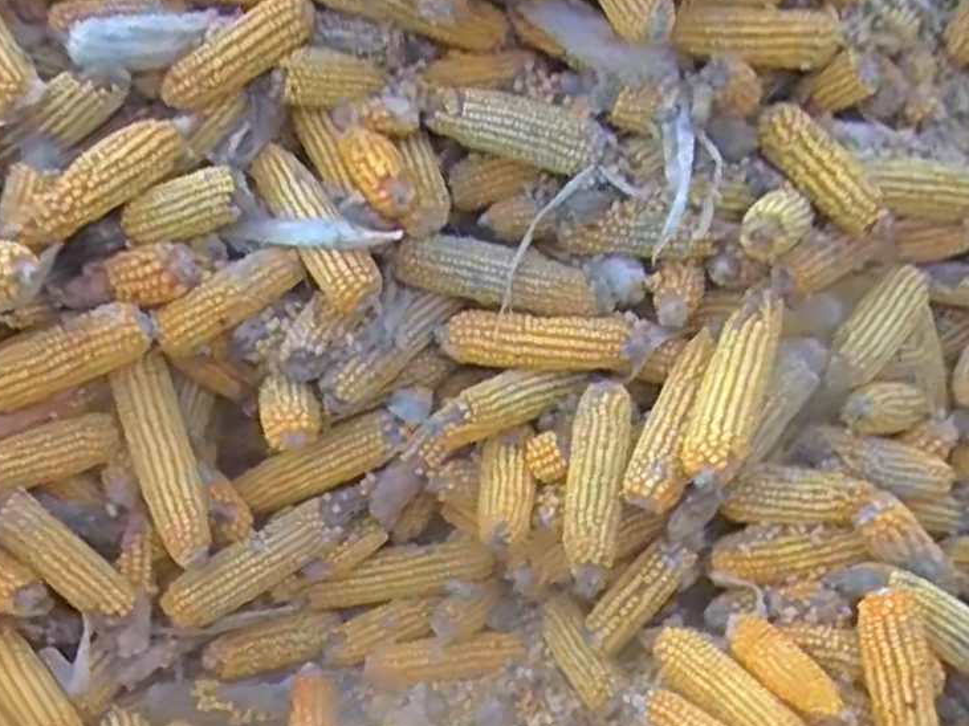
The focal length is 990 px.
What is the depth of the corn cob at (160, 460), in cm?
85.0
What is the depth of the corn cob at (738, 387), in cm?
78.3
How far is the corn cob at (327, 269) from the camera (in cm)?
81.5
